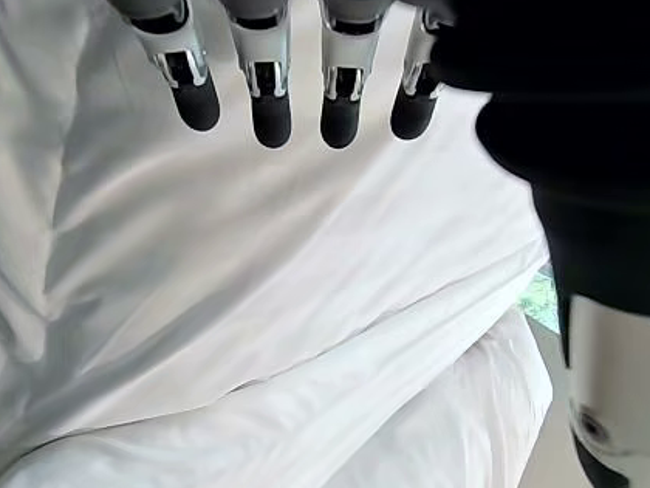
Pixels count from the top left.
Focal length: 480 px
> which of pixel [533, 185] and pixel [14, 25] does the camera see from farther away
pixel [14, 25]
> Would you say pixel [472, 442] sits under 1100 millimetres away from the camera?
yes
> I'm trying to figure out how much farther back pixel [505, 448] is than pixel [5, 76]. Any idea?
654 millimetres
